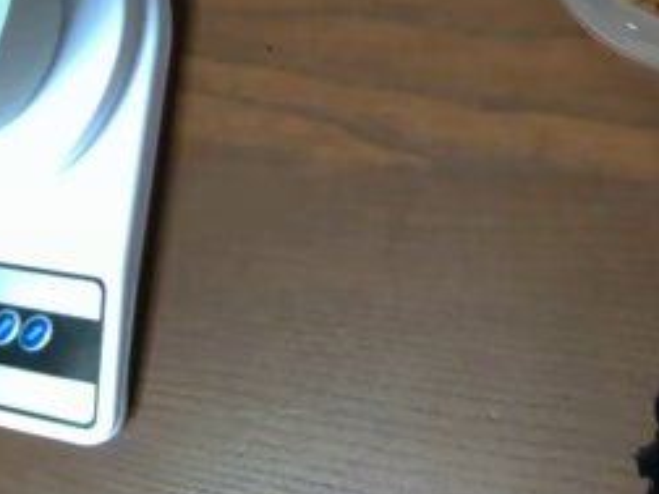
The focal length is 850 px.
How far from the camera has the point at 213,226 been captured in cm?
31.5

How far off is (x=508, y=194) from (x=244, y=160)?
9.6 centimetres

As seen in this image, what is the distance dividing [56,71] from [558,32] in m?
0.174

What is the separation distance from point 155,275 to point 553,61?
0.532 feet

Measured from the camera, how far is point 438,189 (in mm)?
294

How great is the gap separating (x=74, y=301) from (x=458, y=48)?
0.164m

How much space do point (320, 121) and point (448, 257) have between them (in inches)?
2.63

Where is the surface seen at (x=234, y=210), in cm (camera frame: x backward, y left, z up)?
(-31.3, 3.6, 1.4)

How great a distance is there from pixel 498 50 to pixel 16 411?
0.219m

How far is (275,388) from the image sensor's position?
306mm

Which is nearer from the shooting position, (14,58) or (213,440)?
(14,58)

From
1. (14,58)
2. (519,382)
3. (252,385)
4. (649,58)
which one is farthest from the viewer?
(252,385)

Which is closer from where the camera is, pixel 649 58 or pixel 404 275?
pixel 649 58

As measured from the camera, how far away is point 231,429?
309 millimetres

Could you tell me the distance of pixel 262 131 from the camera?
31.2 cm

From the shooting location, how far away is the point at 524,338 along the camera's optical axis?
285 millimetres

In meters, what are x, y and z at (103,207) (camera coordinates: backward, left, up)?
(-0.302, 0.082, 0.014)

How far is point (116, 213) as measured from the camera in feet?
0.986

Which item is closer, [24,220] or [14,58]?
[14,58]

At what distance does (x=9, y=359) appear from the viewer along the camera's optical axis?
0.315 m

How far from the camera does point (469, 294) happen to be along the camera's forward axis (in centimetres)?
29.0

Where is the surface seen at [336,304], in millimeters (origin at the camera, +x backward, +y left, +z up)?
(-301, -2, -20)

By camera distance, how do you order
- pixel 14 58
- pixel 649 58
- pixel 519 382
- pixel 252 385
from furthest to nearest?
pixel 252 385
pixel 519 382
pixel 14 58
pixel 649 58
